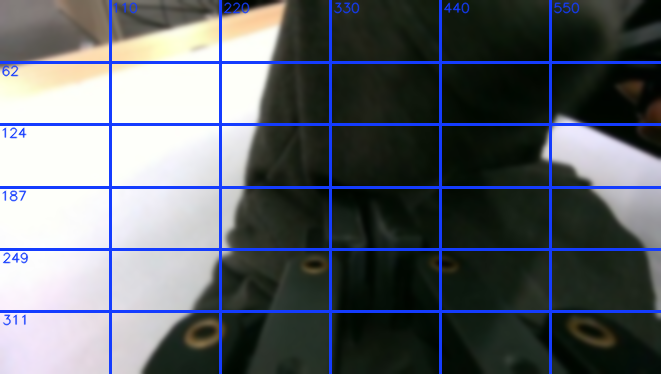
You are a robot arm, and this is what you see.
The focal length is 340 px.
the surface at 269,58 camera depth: 416mm
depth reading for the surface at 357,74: 87mm
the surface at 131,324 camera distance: 195mm
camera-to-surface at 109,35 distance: 1497mm
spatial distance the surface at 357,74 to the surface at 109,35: 1843mm
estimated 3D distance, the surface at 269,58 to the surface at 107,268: 299mm
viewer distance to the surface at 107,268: 215mm
